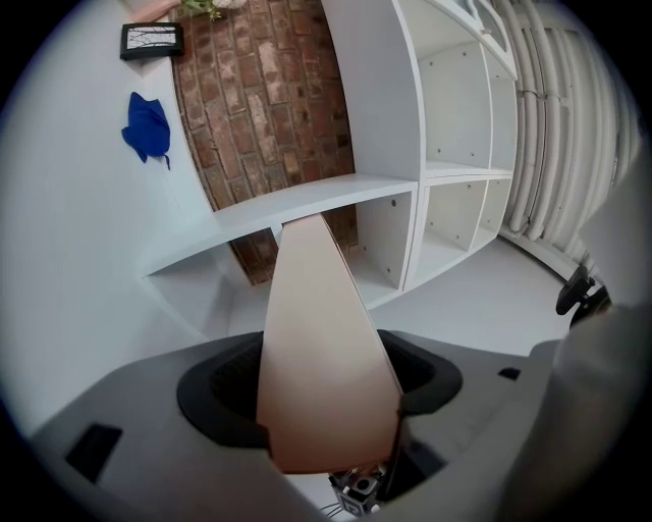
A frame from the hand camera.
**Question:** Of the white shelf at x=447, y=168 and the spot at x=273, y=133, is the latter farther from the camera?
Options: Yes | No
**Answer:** Yes

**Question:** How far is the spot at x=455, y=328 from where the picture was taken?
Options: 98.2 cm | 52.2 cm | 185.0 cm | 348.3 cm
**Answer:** 52.2 cm

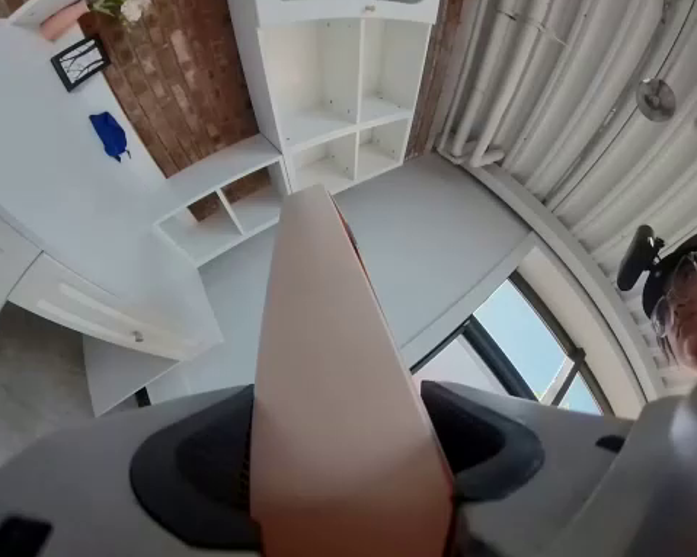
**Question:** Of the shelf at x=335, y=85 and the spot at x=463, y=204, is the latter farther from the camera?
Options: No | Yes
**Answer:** Yes

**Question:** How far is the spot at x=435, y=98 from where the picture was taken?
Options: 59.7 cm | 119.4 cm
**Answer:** 119.4 cm

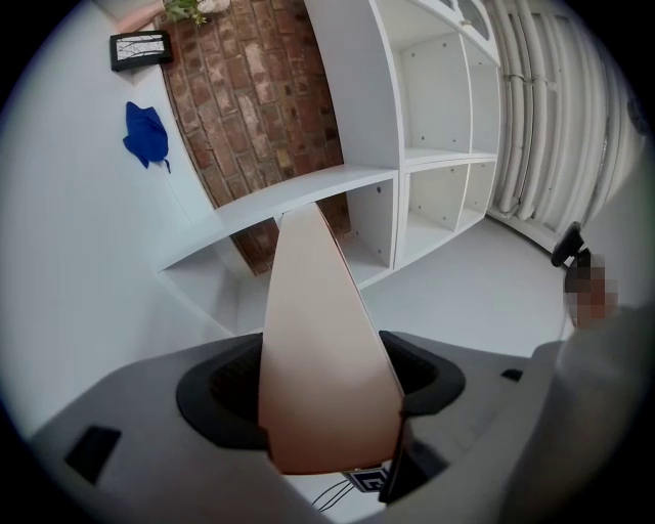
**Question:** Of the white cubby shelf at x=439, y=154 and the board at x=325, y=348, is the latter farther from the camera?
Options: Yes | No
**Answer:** No

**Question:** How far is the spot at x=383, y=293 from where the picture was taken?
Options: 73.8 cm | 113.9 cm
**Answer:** 73.8 cm

